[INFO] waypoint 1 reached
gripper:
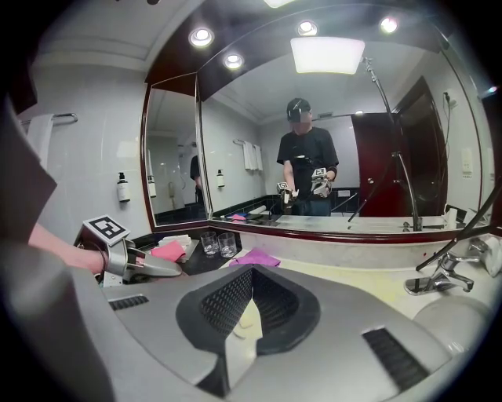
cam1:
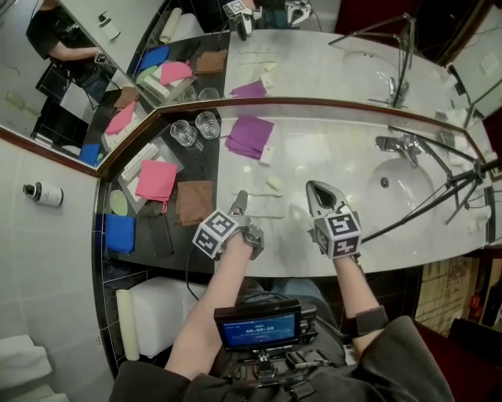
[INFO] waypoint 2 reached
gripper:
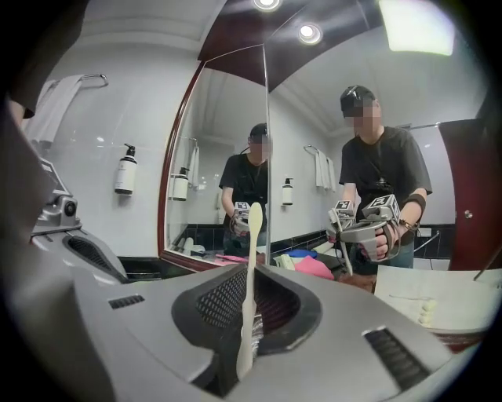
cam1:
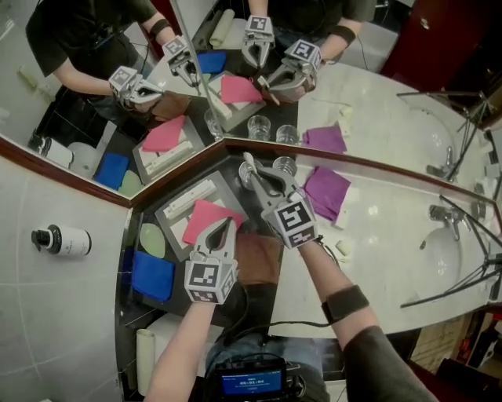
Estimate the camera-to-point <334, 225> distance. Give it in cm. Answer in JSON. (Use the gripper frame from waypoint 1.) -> {"estimate_cm": 69}
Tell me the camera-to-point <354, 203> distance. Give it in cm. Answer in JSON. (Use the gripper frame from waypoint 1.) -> {"estimate_cm": 188}
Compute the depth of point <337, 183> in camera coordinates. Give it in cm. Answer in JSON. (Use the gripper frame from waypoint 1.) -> {"estimate_cm": 189}
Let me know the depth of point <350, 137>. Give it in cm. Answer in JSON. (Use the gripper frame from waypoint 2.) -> {"estimate_cm": 114}
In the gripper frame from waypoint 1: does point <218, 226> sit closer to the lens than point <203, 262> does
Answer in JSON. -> {"estimate": false}
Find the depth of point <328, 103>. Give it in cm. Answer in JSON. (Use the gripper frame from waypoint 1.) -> {"estimate_cm": 126}
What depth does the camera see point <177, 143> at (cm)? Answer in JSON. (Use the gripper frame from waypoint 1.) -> {"estimate_cm": 170}
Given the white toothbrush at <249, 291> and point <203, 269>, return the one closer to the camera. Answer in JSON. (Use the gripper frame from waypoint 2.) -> {"estimate": "white toothbrush at <249, 291>"}
